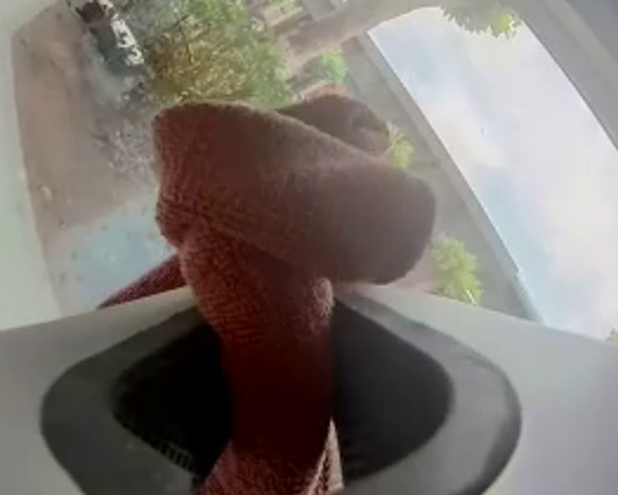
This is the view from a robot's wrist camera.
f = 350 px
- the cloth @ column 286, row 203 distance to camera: 76 millimetres
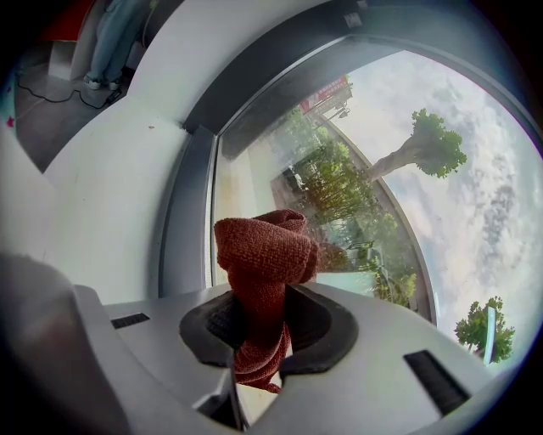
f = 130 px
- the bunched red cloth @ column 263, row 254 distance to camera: 74 millimetres
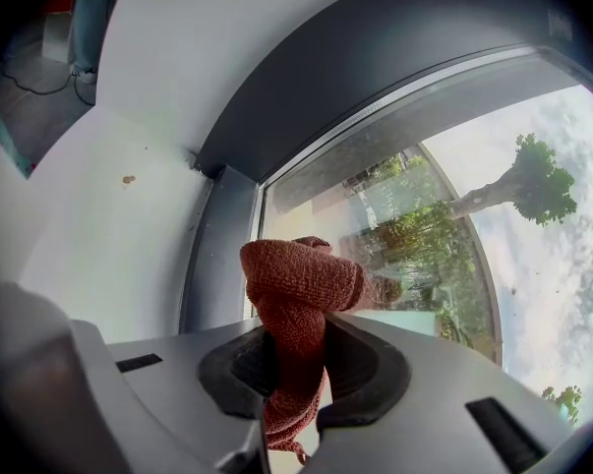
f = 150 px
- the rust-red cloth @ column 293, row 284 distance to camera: 78 millimetres
